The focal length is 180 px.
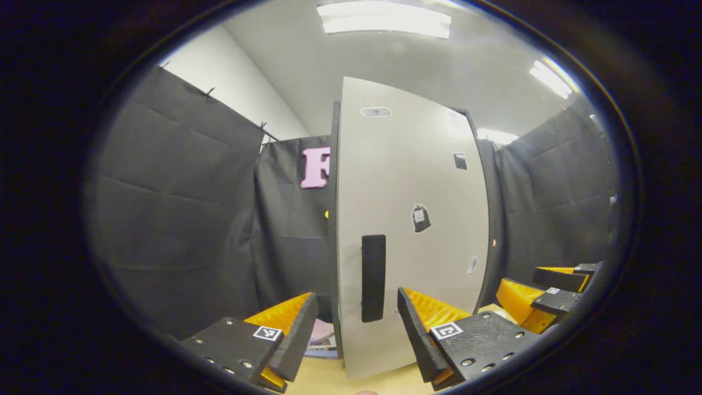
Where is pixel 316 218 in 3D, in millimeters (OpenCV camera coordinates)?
(-212, 130, 1064)

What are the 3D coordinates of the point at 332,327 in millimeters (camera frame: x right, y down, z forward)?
(-85, 652, 584)

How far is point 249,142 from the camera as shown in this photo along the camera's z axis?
109.6 centimetres

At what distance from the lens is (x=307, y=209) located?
42.65 inches

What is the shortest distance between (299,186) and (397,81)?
200.5 centimetres

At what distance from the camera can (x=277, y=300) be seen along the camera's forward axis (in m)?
0.866

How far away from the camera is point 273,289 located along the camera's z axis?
89.0 cm

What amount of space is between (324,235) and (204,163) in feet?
2.875

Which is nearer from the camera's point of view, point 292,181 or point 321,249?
point 321,249

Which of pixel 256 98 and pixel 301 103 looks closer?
pixel 256 98

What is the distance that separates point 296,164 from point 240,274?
36.56 inches

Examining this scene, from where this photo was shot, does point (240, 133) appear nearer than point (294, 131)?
Yes

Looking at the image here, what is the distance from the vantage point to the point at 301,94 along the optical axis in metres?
2.129

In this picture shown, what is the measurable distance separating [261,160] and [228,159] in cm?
31.7

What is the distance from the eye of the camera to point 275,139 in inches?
58.55

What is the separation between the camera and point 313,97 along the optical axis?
2.215 metres

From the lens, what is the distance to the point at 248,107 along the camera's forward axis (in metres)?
1.499
